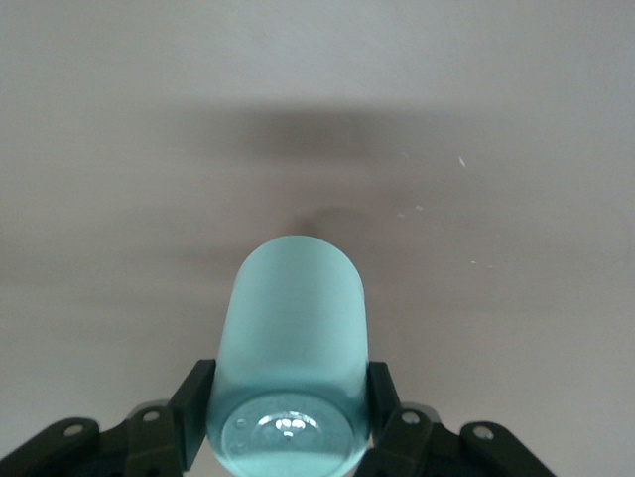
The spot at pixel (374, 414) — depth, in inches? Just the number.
5.0

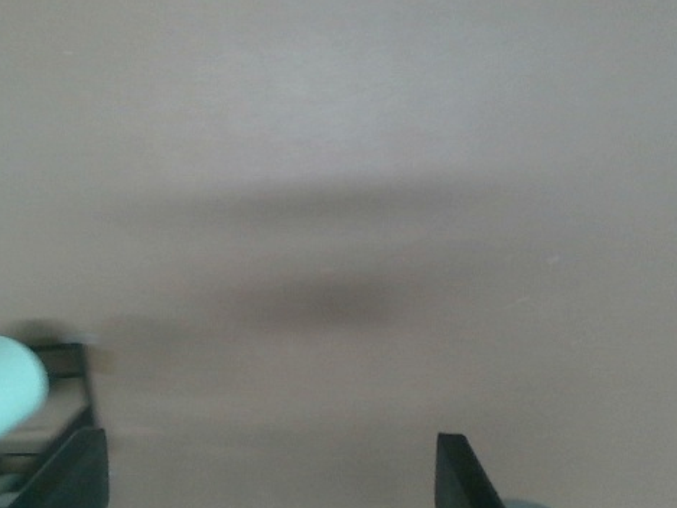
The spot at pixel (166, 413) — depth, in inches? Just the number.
20.5

